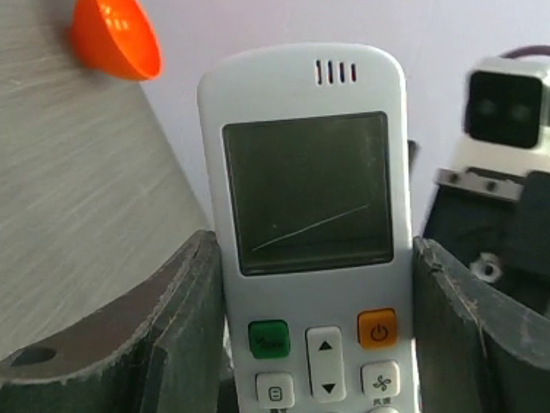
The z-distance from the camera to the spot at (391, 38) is 693 millimeters.
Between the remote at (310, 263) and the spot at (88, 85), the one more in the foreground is the remote at (310, 263).
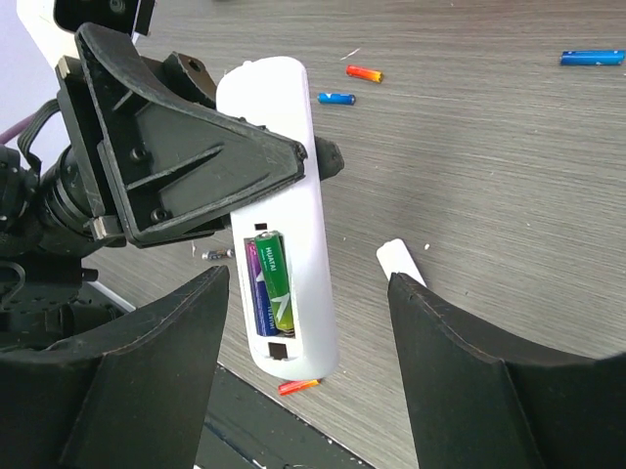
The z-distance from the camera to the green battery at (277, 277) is 161 millimeters.
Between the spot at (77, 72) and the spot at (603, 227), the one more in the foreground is the spot at (77, 72).
